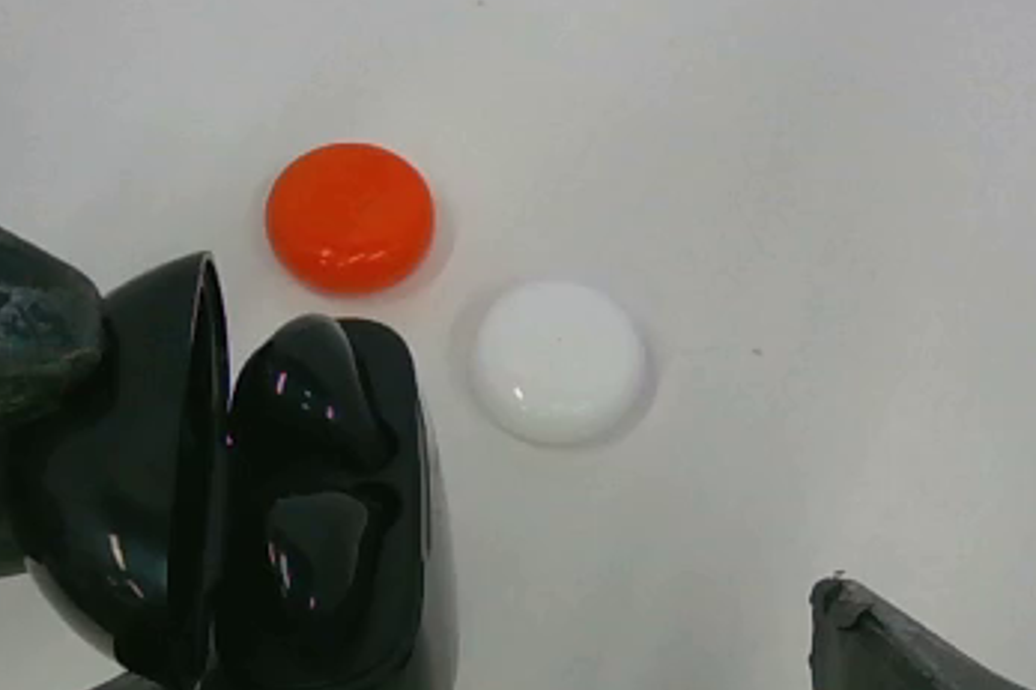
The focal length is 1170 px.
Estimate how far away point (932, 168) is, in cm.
38.2
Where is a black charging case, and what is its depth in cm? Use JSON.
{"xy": [329, 542], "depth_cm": 10.6}
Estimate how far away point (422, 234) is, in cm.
33.9
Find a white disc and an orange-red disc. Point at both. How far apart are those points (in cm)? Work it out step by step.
White disc: pixel (565, 362), depth ≈ 32.3 cm
Orange-red disc: pixel (353, 213), depth ≈ 33.6 cm
Offset in the image plane ≈ 7.6 cm
Depth offset = 33.6 - 32.3 = 1.3 cm
Total distance = sqrt(offset in the image plane^2 + depth offset^2) = sqrt(7.6^2 + 1.3^2) = 7.7 cm
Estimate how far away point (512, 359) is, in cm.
32.1
